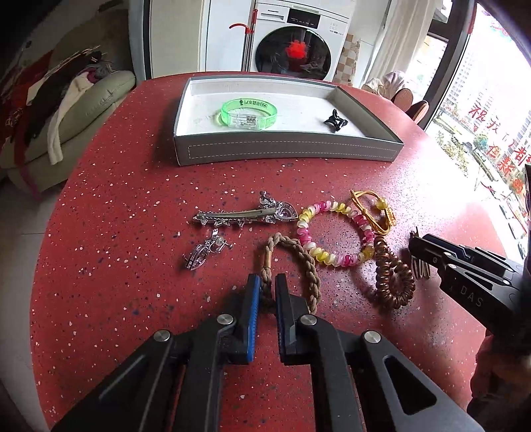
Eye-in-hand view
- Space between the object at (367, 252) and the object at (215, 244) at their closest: 4.9 cm
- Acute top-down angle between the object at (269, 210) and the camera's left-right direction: 12 deg
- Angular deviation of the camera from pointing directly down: 37 deg
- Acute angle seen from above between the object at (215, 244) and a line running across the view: 36 deg
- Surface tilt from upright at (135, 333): 90 deg
